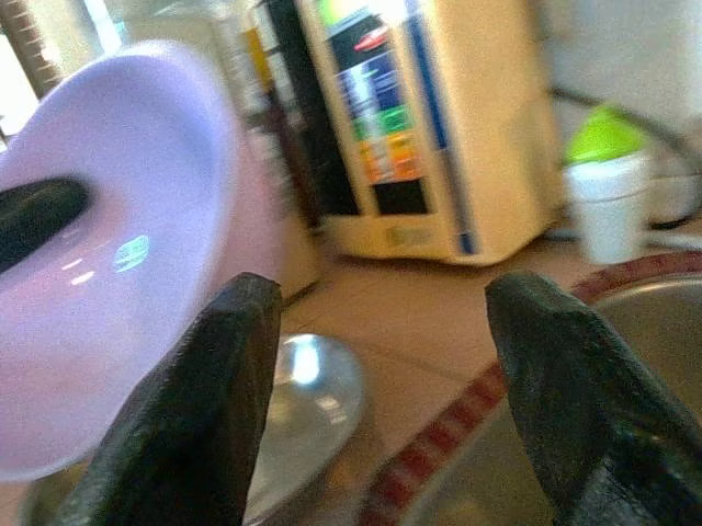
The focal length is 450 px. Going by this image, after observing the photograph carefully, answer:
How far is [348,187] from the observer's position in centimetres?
43.1

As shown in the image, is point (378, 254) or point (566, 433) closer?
point (566, 433)

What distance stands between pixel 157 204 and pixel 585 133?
289mm

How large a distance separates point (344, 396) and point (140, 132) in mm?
176

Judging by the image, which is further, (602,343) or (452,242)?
(452,242)

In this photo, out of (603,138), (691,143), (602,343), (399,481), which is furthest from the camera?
(691,143)

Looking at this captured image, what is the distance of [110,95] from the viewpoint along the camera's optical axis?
0.190m

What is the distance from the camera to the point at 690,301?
0.296 meters

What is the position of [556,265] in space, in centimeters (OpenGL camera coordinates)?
(16.8, -0.7, -35.6)

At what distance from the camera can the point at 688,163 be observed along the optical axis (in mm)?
343

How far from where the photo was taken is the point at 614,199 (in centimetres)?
30.8

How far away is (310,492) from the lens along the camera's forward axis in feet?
0.702

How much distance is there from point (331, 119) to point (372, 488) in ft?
1.023

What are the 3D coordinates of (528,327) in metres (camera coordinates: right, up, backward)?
(0.033, -0.013, -0.080)

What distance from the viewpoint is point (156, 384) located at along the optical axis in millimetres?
63

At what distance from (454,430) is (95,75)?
238mm

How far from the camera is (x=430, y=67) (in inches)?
12.24

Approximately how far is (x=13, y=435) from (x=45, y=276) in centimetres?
7.1

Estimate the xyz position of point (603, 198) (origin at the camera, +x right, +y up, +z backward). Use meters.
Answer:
(0.181, 0.042, -0.311)

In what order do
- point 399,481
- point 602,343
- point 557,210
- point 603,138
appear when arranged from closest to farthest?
1. point 602,343
2. point 399,481
3. point 603,138
4. point 557,210

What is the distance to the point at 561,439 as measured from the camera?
70 mm

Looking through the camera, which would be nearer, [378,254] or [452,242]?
[452,242]

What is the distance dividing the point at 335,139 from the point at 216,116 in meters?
0.294
